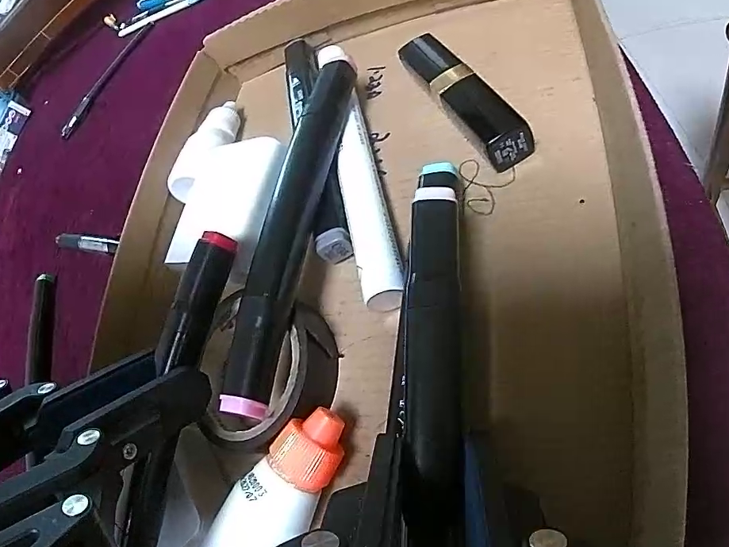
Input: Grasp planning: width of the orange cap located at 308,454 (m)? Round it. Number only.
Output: 0.02
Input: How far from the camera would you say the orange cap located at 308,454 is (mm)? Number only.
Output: 136
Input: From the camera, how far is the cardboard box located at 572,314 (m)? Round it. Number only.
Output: 0.14
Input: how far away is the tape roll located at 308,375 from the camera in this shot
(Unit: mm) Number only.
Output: 150
